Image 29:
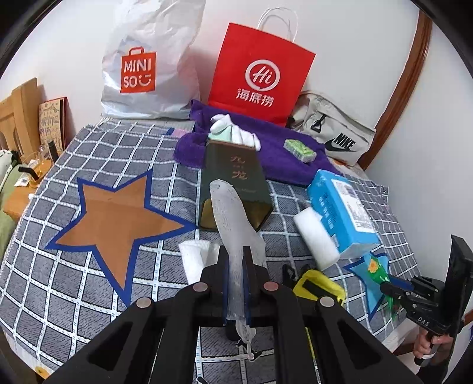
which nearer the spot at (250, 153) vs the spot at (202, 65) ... The spot at (250, 153)
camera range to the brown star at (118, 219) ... 0.19 metres
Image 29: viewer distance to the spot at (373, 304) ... 0.21 metres
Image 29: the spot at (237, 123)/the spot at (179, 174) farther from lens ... The spot at (237, 123)
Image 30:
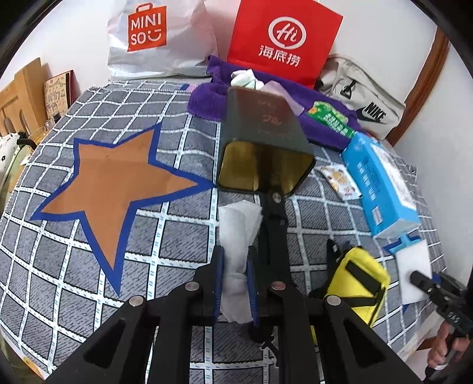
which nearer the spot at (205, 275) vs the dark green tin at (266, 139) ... The spot at (205, 275)
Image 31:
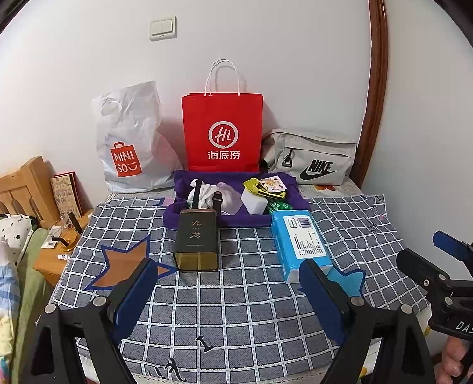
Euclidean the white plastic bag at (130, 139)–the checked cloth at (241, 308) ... 0.46 metres
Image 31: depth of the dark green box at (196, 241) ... 0.34 metres
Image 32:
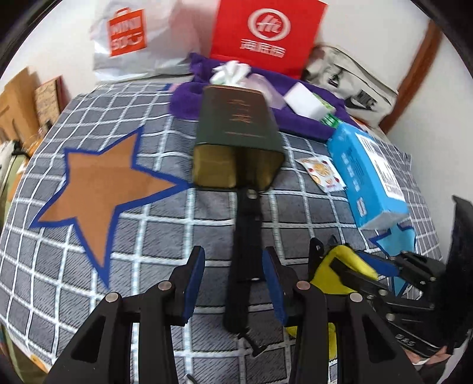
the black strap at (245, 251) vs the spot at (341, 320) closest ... The spot at (341, 320)
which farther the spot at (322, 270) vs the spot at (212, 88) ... The spot at (212, 88)
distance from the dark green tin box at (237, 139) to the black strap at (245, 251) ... 0.09 metres
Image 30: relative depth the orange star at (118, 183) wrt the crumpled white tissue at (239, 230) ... 0.04 metres
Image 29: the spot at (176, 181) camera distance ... 0.26 metres
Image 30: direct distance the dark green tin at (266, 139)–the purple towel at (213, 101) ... 0.13 metres
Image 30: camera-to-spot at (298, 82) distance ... 0.35 metres
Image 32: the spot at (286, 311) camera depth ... 0.07 metres
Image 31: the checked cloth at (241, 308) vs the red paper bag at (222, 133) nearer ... The checked cloth
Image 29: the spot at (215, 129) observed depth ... 0.34 metres
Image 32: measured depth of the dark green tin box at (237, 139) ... 0.14 metres
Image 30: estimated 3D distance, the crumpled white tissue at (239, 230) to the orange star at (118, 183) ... 0.13 metres
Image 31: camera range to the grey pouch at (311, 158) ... 0.60 metres
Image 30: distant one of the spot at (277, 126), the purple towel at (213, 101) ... The purple towel at (213, 101)
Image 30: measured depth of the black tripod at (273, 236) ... 0.15 metres
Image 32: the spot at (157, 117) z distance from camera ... 0.22 metres
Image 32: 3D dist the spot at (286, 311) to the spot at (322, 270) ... 0.11 metres
